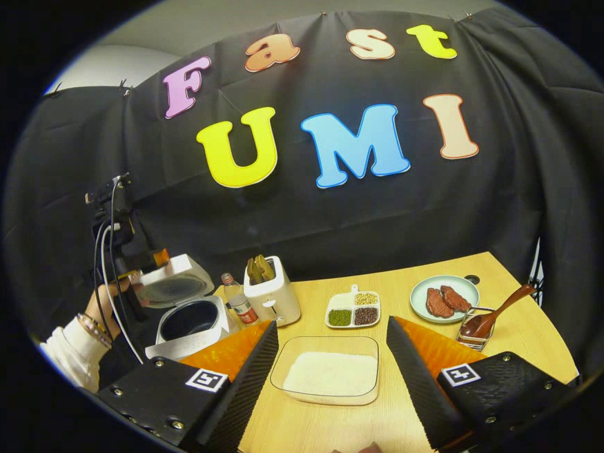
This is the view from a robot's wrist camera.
Query: Distance of the surface at x=385, y=197 from the lens?
Result: It's about 29.1 inches away.
Query: how about the surface at x=304, y=236, is it farther than 20 inches from the camera
Reply YES or NO.
Result: YES
Query: Is distance camera to the surface at x=237, y=191 smaller than 20 inches? Reply YES or NO.
Result: NO
Query: Estimate the distance between the camera and the surface at x=325, y=146.
Result: About 28.0 inches.
Query: Give me the depth of the surface at x=317, y=83.
Result: Approximately 25.0 inches.
Query: what is distance of the surface at x=377, y=89 to the camera
Result: It's about 24.1 inches away.
Query: Can you tell how far the surface at x=448, y=168 is from the camera?
Result: About 25.9 inches.
Query: In three-dimensional space, how far apart are the surface at x=304, y=236 and the surface at x=317, y=83?
Result: Close to 25.5 inches.
